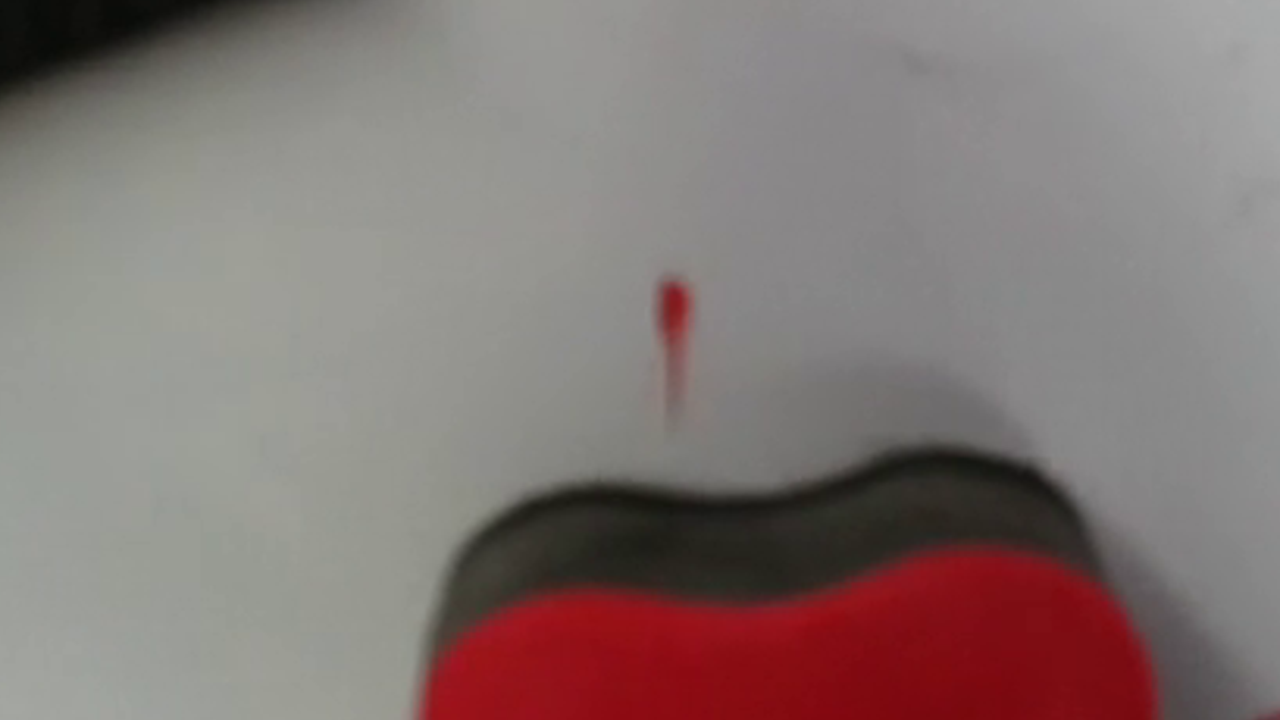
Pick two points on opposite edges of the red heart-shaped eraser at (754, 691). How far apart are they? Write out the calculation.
Actual span ~ 3.6 cm
Endpoints: (424, 691), (1156, 691)
Span in the image = 1156 - 424 = 732 px
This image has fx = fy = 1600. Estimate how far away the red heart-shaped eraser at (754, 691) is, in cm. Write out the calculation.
Distance from the camera = focal length * actual span / span in the image = 1600 * 3.6 / 732 = 7.9 cm
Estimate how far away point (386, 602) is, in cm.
8.7
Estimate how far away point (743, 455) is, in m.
0.09
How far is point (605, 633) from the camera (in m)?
0.07
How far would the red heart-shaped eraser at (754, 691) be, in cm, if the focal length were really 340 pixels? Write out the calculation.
Distance from the camera = focal length * actual span / span in the image = 340 * 3.6 / 732 = 1.7 cm
